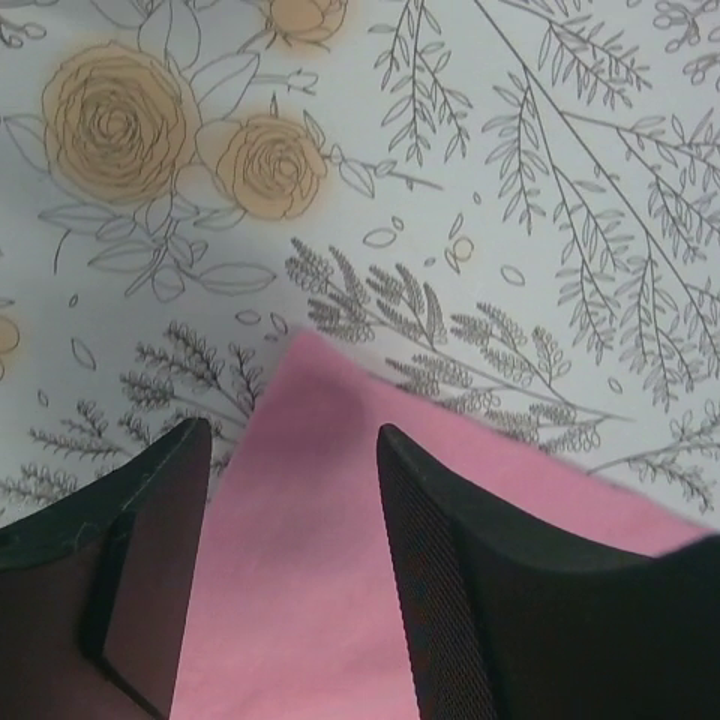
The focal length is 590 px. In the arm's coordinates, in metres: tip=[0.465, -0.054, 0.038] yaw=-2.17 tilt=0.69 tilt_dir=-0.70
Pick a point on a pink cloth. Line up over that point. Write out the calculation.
Pink cloth: pixel (294, 626)
Going straight down, the gripper lands at: (283, 413)
Offset right in the image ≈ 0.003 m
Offset up in the image ≈ -0.072 m
Image right, in the arm's axes = (cos(yaw), sin(yaw)) = (cos(-2.17), sin(-2.17)) = (-0.564, -0.826)
Image up, in the arm's axes = (-sin(yaw), cos(yaw)) = (0.826, -0.564)
Move = offset right × image right + offset up × image up = 0.003 × (-0.564, -0.826) + (-0.072) × (0.826, -0.564) = (-0.061, 0.038) m
New position = tip + move = (0.465, -0.054) + (-0.061, 0.038) = (0.404, -0.016) m
Distance to move = √((-0.061)² + 0.038²) = 0.072 m
Lined up to begin with (within 0.02 m)? 0.072 ≥ 0.02, so no
